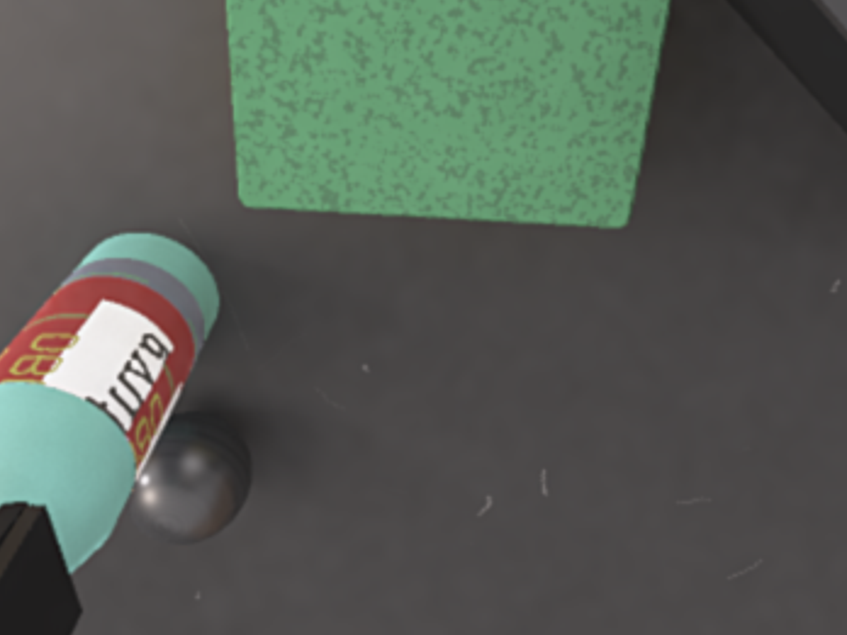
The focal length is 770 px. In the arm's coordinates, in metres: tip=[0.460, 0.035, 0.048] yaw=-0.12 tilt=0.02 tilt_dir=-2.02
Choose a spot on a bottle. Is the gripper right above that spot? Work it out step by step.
Bottle: at (52, 419)
Spot straight below the gripper: (458, 160)
Offset right in the image ≈ -0.084 m
Offset up in the image ≈ -0.035 m
Image right, in the arm's axes = (cos(yaw), sin(yaw)) = (cos(-0.12), sin(-0.12)) = (0.993, -0.120)
Image up, in the arm's axes = (-sin(yaw), cos(yaw)) = (0.120, 0.993)
Move = offset right × image right + offset up × image up = -0.084 × (0.993, -0.120) + (-0.035) × (0.120, 0.993) = (-0.088, -0.025) m
New position = tip + move = (0.460, 0.035) + (-0.088, -0.025) = (0.372, 0.010) m
Distance to move = √((-0.088)² + (-0.025)²) = 0.091 m
Lined up (within 0.02 m)? 0.091 ≥ 0.02, so no
